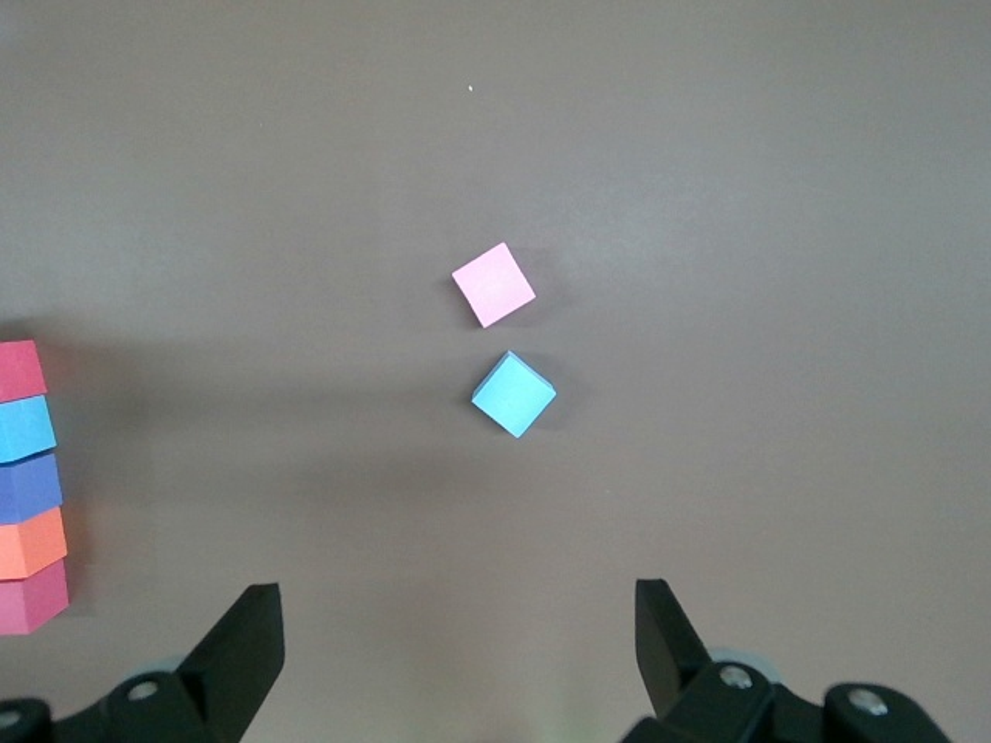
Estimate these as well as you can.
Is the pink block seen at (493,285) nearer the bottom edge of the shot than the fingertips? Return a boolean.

False

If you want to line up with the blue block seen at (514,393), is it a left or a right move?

right

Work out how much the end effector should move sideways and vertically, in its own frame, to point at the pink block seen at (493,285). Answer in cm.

right by 0.9, then up by 9.6

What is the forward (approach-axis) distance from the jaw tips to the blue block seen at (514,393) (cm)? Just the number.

43.1

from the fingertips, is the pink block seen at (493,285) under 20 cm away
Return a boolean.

False

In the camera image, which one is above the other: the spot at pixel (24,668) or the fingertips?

The fingertips

